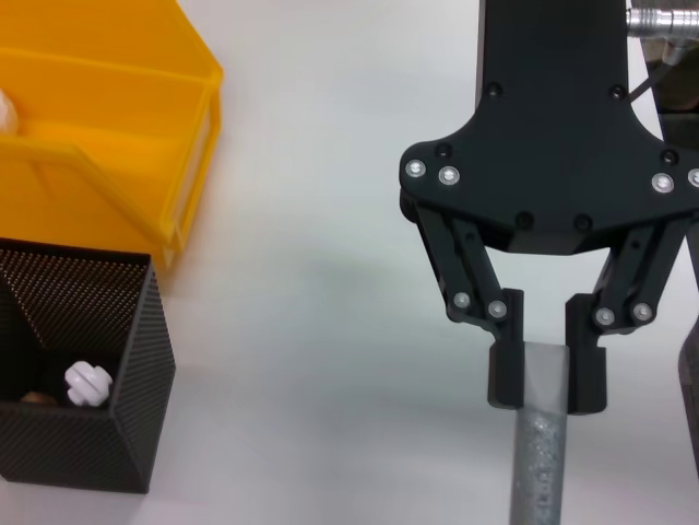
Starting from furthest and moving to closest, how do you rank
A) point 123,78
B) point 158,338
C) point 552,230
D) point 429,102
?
point 429,102 → point 123,78 → point 158,338 → point 552,230

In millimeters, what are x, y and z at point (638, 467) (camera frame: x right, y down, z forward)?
(163, 111, 370)

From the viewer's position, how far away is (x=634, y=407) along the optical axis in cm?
39.0

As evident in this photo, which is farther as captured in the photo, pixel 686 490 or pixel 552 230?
pixel 686 490

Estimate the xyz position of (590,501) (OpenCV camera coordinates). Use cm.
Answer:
(13.1, 12.5, 35.6)

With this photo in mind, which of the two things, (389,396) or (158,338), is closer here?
(158,338)

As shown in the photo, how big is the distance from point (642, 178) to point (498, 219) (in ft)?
0.140

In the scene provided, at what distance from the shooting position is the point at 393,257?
17.11 inches

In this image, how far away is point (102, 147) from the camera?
459 mm

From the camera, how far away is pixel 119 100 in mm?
441

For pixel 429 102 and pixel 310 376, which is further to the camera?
pixel 429 102

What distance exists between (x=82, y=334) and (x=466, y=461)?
21.4 centimetres

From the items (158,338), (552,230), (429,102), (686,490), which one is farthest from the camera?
(429,102)

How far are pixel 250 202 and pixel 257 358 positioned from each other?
117 mm

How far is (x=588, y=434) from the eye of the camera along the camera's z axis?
0.377 meters

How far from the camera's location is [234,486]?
1.126ft

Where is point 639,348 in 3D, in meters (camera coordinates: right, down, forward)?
(0.183, 0.051, 0.413)

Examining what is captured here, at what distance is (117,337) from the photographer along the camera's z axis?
34.7 cm

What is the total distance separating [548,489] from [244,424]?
206 mm

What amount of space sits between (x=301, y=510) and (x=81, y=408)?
0.450 feet

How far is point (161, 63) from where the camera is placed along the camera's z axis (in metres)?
0.423

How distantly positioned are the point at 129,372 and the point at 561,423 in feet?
0.551

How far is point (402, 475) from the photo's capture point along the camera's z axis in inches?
13.95
